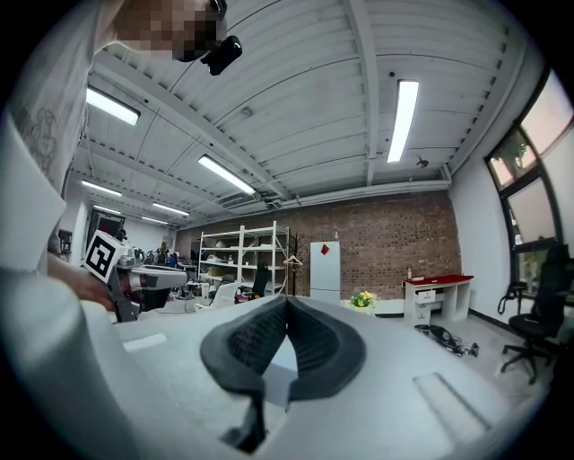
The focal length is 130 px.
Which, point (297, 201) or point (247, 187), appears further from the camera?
point (297, 201)

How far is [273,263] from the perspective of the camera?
2715mm

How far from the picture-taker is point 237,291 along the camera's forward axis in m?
2.58

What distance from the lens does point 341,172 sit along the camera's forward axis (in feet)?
8.51

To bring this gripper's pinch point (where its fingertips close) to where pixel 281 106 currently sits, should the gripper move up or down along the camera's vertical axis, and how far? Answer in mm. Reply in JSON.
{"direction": "up", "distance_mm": 1519}

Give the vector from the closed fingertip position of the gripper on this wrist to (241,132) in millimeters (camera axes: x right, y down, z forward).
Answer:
(-688, -1447, 1537)

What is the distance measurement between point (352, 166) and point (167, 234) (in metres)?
7.36

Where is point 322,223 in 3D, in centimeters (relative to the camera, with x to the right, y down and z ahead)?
(76.6, -14.6, 314.4)

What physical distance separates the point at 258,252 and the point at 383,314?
3.37 metres

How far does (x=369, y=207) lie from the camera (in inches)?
107.59

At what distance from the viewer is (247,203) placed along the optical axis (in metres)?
3.44

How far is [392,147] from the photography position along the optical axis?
1322 mm

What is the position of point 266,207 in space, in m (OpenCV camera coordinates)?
(-0.634, -0.611, 3.637)

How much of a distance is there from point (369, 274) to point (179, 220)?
6920 millimetres

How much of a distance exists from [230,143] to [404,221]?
3.54 metres

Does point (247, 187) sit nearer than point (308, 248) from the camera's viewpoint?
Yes

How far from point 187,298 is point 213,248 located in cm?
163.6

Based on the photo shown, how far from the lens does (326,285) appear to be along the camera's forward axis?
223.9cm

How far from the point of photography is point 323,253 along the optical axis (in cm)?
237.7

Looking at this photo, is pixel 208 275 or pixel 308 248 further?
pixel 208 275

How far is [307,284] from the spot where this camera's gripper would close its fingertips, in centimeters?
318.0

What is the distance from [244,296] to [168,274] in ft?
7.90

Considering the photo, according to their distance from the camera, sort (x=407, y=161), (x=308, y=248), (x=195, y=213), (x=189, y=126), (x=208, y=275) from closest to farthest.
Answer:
1. (x=189, y=126)
2. (x=407, y=161)
3. (x=308, y=248)
4. (x=208, y=275)
5. (x=195, y=213)

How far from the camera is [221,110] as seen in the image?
125.3cm

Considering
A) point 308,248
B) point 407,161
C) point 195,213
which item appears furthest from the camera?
point 195,213

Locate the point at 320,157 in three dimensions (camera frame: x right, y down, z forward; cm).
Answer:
(53.9, -126.4, 219.3)

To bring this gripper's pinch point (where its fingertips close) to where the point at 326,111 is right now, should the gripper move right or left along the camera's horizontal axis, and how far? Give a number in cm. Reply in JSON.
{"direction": "right", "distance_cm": 46.1}
